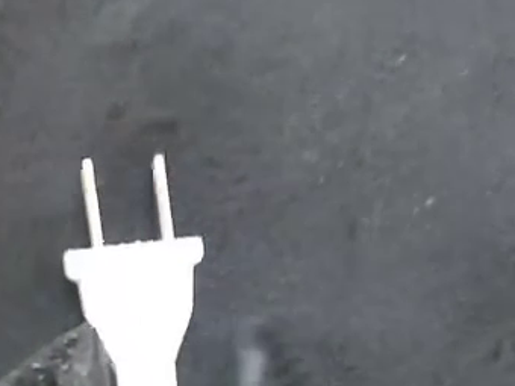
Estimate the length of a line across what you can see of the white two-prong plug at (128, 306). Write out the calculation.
Physical size ≈ 2.0 cm
Endpoints: (80, 300), (191, 314)
Size in the image = √((191 - 80)² + (314 - 300)²) = 112 px
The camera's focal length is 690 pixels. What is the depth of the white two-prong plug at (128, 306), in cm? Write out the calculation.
Distance = focal length × physical size / size in the image = 690 × 2.0 / 112 = 12.3 cm
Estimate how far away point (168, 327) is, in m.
0.119
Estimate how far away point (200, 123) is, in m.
0.124
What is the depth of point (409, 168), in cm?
12.8
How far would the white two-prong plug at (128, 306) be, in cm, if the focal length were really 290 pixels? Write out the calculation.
Distance = focal length × physical size / size in the image = 290 × 2.0 / 112 = 5.2 cm
